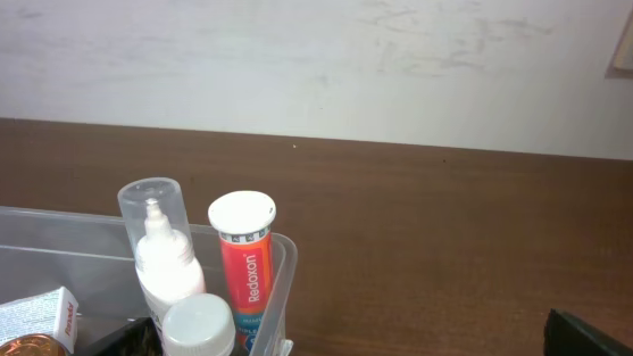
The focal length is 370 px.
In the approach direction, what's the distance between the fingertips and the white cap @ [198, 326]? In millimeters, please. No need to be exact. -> ~50 mm
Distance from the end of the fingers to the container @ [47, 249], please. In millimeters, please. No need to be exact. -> ~269 mm
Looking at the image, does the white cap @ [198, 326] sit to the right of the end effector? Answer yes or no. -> no
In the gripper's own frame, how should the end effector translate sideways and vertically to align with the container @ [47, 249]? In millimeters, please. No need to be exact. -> left 211 mm, then down 70 mm
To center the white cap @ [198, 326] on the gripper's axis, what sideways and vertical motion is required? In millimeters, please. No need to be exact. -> left 60 mm, then down 44 mm
